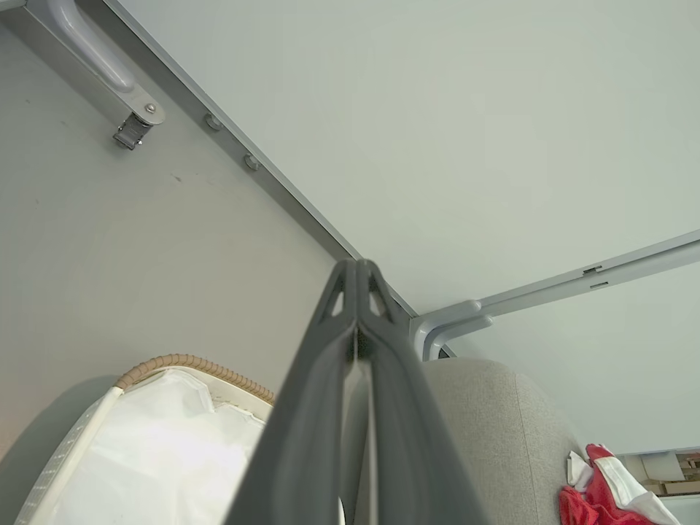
Q1. Estimate how far from the lens the spot at (613, 387) is.
a: 1007 mm b: 1732 mm
A1. a

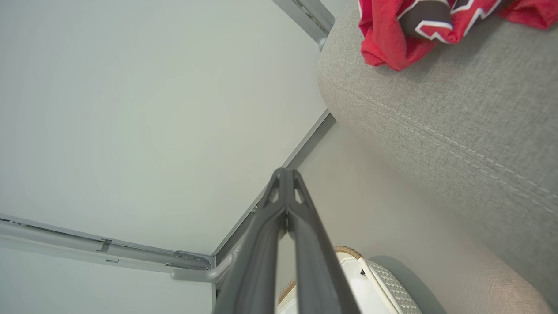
Q2. Estimate how far from the lens the spot at (506, 66) is.
a: 132 mm b: 30 mm c: 275 mm d: 63 mm
A2. a

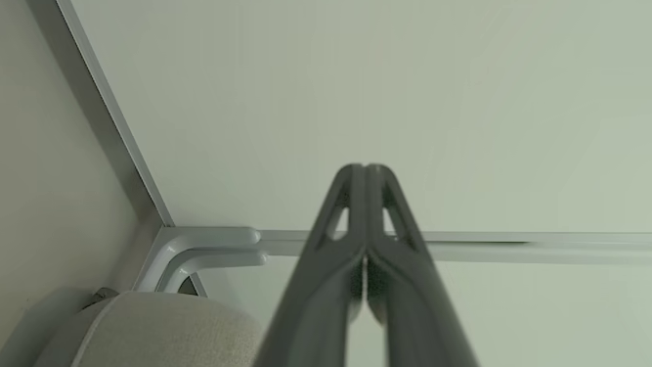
Q3. Estimate how far from the lens the spot at (12, 314) is.
a: 647 mm b: 401 mm
A3. a

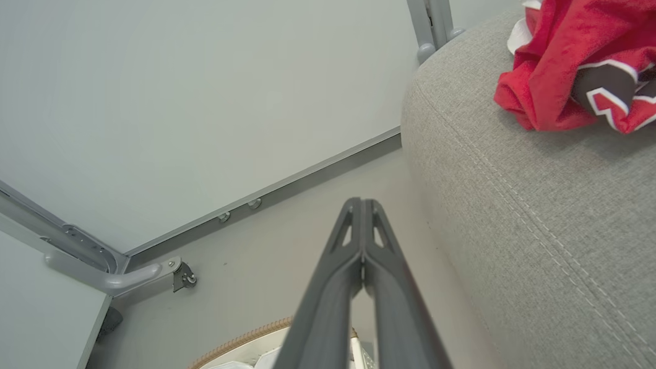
Q4. Estimate how far from the lens the spot at (48, 195) is.
a: 736 mm b: 391 mm c: 1387 mm
A4. a

